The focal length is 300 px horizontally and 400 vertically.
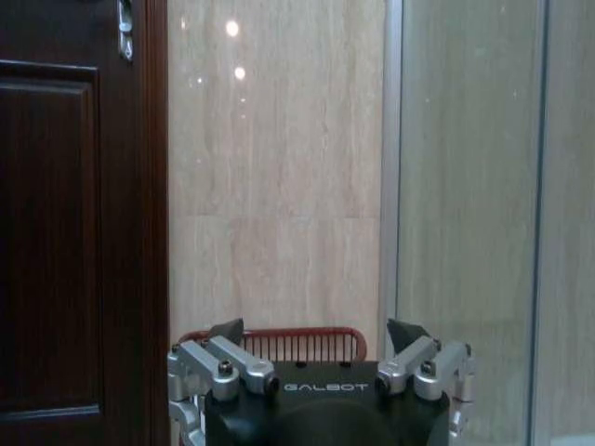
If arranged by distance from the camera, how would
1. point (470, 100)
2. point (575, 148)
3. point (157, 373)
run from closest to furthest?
point (575, 148)
point (470, 100)
point (157, 373)

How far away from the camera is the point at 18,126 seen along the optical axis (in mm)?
687

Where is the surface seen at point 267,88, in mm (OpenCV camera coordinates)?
(-68, -223, 649)

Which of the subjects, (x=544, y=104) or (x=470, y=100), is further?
(x=470, y=100)

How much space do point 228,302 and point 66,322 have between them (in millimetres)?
404

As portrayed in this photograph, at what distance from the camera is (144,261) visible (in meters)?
0.628

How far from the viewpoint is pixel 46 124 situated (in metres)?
0.694

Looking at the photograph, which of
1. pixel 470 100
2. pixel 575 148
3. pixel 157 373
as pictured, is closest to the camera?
pixel 575 148

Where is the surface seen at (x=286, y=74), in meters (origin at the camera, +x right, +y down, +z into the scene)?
(-0.026, -0.246, 0.653)

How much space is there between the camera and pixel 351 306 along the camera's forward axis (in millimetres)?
689

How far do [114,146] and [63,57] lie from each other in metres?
0.188

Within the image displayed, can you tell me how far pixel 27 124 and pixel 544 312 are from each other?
99.5cm

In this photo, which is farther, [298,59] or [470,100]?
[298,59]

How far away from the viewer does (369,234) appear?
26.98 inches

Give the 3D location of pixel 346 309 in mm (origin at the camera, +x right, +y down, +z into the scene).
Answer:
(107, 141, 688)

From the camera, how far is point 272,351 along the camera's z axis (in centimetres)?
66.6

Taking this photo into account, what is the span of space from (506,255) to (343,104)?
0.401 meters

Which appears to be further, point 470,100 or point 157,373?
point 157,373

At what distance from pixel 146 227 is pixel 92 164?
0.217m

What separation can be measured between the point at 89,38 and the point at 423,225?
2.632ft

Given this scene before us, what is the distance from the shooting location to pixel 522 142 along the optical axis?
0.364 meters

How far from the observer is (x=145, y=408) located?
645mm

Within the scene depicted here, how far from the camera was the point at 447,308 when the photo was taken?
0.499 meters
